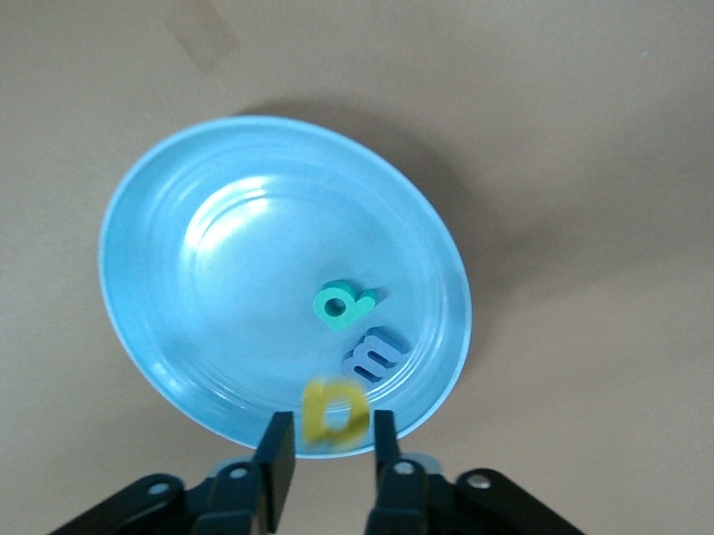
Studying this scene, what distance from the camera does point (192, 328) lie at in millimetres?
253

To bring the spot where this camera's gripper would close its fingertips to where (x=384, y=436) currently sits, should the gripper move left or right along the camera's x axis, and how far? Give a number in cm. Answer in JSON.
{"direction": "right", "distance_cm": 1.8}

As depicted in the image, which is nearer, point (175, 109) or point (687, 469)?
point (175, 109)

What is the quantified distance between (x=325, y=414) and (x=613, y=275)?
0.15 metres

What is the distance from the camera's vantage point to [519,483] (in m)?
0.27

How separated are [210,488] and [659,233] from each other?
0.693 ft

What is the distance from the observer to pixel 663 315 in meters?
0.21

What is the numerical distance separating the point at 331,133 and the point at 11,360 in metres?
0.29

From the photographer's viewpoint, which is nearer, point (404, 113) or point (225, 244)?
point (404, 113)

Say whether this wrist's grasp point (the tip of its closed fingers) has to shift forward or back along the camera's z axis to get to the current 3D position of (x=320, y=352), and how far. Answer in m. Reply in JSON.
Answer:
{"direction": "forward", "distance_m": 0.083}

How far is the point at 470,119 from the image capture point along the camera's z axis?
191mm

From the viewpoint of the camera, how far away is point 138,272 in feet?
0.77

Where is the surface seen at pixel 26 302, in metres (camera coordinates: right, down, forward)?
(-0.218, 0.020, 0.280)

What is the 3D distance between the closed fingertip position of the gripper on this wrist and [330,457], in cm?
12.0

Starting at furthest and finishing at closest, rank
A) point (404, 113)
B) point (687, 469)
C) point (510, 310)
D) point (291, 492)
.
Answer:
point (291, 492)
point (687, 469)
point (510, 310)
point (404, 113)

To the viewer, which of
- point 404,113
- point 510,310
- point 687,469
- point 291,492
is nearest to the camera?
point 404,113

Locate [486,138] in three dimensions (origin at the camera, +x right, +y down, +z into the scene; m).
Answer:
(0.057, -0.060, 0.193)

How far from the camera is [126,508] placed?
0.10m

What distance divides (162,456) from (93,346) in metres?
0.10

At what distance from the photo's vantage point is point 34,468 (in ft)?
1.15

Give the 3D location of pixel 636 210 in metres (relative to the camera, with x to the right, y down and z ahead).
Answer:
(0.126, -0.028, 0.195)

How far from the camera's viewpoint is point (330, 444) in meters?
0.15

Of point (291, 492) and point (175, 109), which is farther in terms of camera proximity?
point (291, 492)

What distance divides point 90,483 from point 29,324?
149mm

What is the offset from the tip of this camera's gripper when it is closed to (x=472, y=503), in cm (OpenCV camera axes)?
(3.7, -0.7, -6.2)

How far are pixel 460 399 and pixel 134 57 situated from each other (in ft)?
0.81

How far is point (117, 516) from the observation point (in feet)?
0.32
